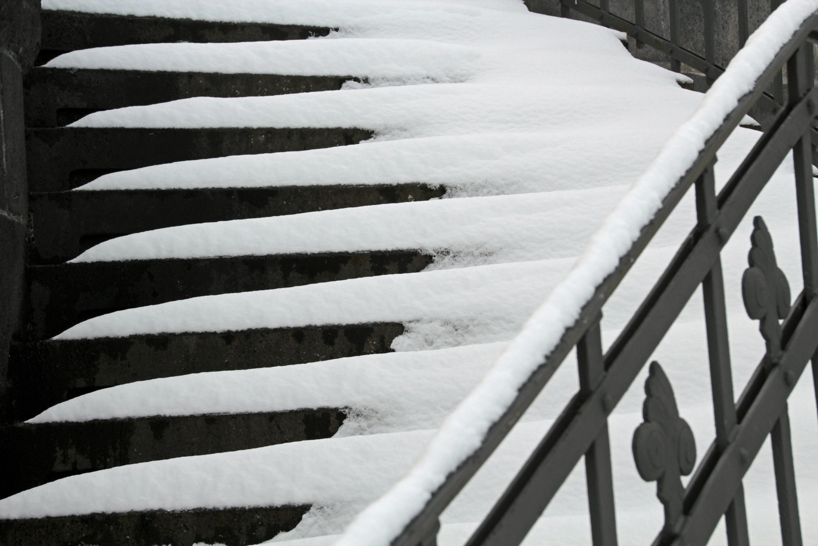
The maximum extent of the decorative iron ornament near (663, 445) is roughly 0.22 m.
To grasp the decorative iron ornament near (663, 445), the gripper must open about 0.08 m.
